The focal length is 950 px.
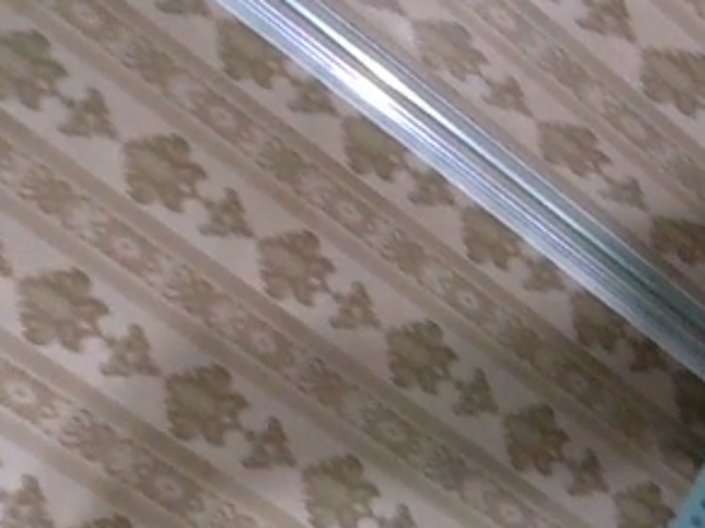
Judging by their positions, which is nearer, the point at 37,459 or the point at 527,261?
the point at 37,459

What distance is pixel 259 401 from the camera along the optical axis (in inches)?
30.42

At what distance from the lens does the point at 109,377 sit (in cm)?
73.5

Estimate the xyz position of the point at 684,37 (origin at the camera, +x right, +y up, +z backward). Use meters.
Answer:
(0.228, 0.155, -0.656)

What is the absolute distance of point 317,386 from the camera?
79.2 cm

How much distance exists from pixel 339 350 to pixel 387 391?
2.19 inches

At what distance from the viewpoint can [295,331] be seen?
0.796 metres

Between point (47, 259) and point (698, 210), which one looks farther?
point (698, 210)

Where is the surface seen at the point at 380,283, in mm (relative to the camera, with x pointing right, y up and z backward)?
(25, -18, -832)

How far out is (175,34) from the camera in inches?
32.13

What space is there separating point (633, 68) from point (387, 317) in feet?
0.944

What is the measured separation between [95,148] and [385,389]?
0.312 m

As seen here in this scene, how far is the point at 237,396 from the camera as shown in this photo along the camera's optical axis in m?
0.767

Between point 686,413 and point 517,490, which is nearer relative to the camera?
point 517,490

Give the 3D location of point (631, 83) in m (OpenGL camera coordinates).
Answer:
(0.209, 0.135, -0.717)

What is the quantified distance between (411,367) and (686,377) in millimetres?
297

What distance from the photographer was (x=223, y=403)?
0.762 metres

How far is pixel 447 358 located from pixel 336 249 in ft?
0.454

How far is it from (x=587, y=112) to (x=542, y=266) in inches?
6.89

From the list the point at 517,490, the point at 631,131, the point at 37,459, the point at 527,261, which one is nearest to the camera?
the point at 37,459

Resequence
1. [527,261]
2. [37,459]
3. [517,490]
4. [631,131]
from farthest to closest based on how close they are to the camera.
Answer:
[527,261], [517,490], [631,131], [37,459]

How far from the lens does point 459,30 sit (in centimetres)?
77.2

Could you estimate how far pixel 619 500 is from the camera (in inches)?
34.14
